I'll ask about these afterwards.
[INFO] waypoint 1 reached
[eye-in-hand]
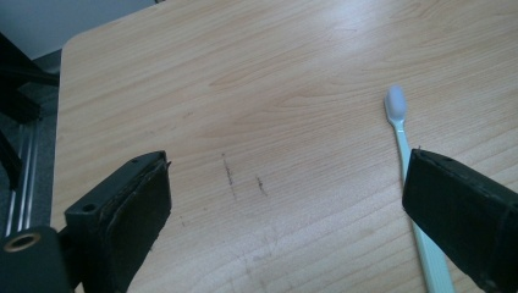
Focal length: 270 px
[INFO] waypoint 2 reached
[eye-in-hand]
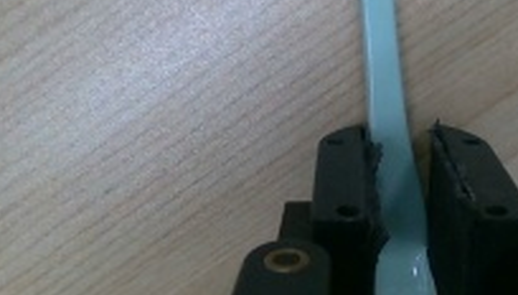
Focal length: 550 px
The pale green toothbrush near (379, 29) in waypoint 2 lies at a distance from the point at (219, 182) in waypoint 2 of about 0.044 metres.
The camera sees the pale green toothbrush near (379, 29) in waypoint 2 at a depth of 0.100 metres.
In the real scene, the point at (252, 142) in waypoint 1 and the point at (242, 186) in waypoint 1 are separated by 0.039 metres, point to point.
